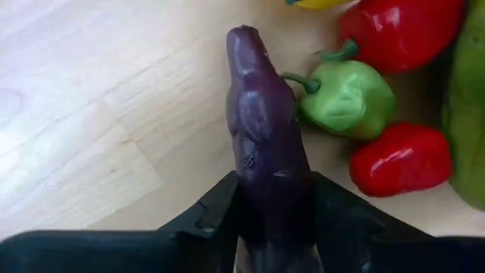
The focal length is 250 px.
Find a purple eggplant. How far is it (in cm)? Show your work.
Position in the image: (276, 184)
Endpoints: (251, 27), (284, 243)
Size in the image = sqrt((284 - 251)^2 + (243 - 27)^2) = 219 px
True size: about 7.6 cm
Distance = focal length * true size / size in the image = 250 * 7.6 / 219 = 8.7 cm
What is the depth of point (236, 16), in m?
0.10
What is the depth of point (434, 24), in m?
0.07
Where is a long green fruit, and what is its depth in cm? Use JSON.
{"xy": [464, 108], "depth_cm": 7.9}
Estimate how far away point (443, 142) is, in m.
0.09
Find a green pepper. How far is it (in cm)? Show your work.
Position in the image: (347, 103)
Endpoints: (303, 112), (390, 89)
Size in the image = sqrt((390 - 303)^2 + (112 - 89)^2) = 90 px
True size: about 3.0 cm
Distance = focal length * true size / size in the image = 250 * 3.0 / 90 = 8.3 cm
